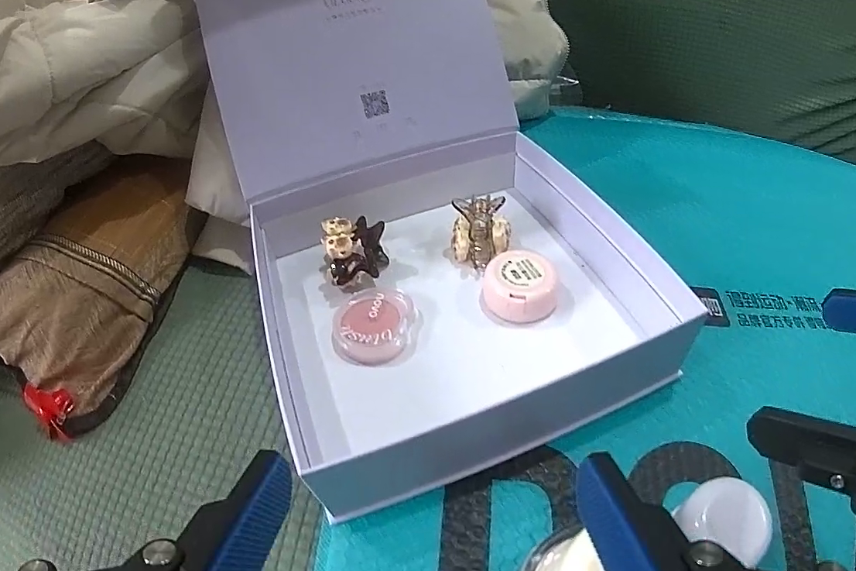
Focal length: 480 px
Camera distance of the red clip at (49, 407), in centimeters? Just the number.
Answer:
25
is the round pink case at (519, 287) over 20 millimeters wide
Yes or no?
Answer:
yes
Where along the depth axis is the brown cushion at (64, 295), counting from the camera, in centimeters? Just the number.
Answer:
27
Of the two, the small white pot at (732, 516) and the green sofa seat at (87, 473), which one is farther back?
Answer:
green sofa seat
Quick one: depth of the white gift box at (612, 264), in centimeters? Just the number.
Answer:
30
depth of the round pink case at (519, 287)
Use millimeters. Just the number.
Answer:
287
